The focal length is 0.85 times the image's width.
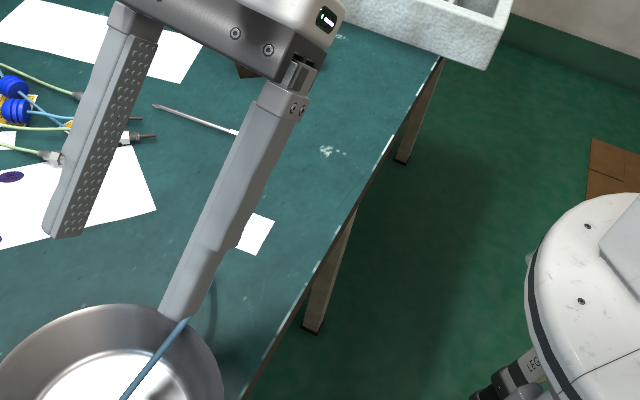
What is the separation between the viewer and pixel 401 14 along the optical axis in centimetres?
66.7

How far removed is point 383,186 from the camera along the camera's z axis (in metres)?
1.724

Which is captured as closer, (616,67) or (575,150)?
(575,150)

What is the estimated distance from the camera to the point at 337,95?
23.70 inches

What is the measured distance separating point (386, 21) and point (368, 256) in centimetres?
93.4

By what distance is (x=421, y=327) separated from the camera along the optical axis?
4.617 feet

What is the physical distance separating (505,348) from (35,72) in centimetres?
125.2

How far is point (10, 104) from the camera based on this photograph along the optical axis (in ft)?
1.595

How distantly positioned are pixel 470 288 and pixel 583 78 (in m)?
1.325

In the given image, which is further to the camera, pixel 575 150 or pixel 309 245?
pixel 575 150

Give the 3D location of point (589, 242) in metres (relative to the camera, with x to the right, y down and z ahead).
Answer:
(0.263, 0.042, 0.535)

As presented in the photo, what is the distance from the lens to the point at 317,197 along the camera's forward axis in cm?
49.8

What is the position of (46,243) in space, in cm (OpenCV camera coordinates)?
(-21.2, 3.4, 42.3)

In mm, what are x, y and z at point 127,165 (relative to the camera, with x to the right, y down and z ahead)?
(-172, -31, 488)

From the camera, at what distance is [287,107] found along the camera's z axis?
208 mm

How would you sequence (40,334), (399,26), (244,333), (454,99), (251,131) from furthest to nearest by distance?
(454,99), (399,26), (244,333), (40,334), (251,131)

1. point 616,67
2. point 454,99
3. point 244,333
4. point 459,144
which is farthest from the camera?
point 616,67

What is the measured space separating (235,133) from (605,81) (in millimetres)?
2277

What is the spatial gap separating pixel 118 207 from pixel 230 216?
0.886 ft

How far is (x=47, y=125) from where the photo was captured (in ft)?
1.661

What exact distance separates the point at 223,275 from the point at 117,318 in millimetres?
90

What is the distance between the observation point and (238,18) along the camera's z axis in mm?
203
